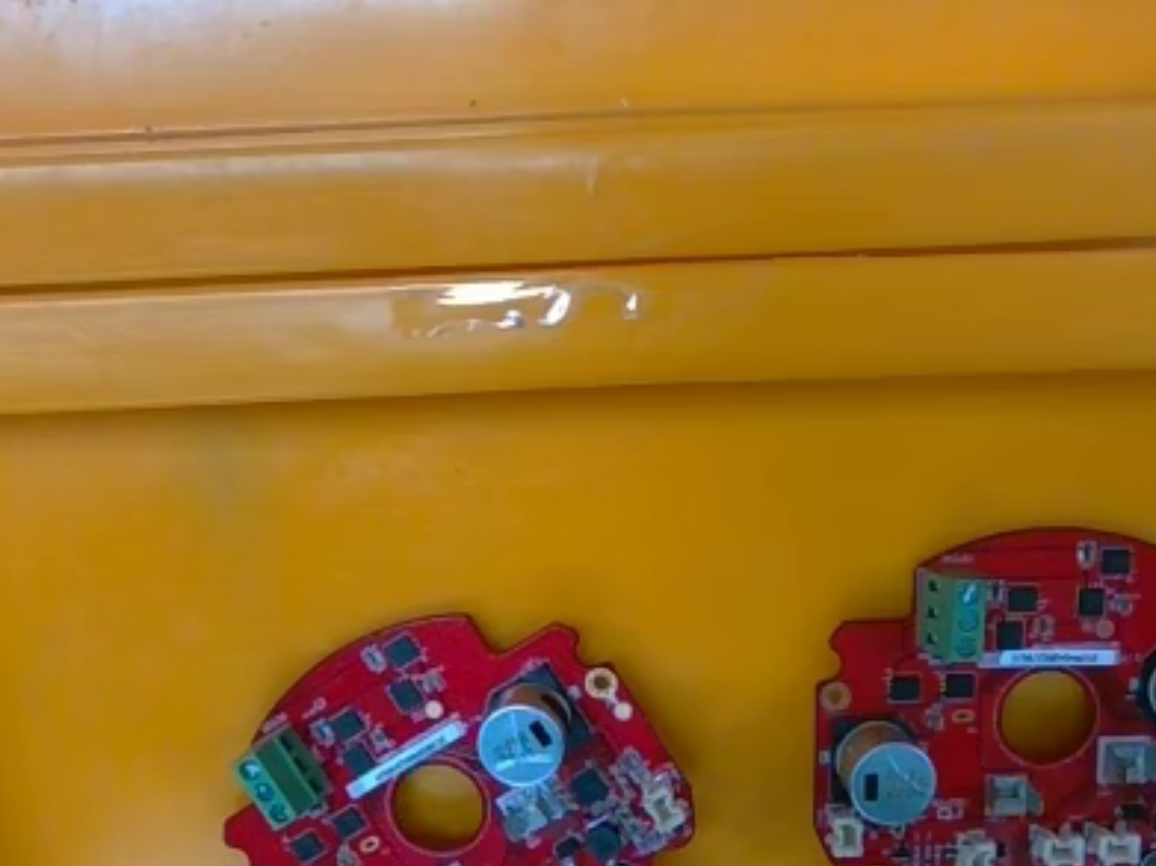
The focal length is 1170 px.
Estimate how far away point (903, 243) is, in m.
0.14
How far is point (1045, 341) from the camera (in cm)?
14.7
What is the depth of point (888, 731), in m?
0.22
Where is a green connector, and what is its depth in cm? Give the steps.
Position in the image: (282, 781)
Edge pixels: (264, 742), (304, 815)
Size in pixels = sqrt((304 - 264)**2 + (815 - 742)**2) = 83 px
True size ~ 1.6 cm
Depth = focal length * true size / size in pixels = 1170 * 1.6 / 83 = 22.6 cm
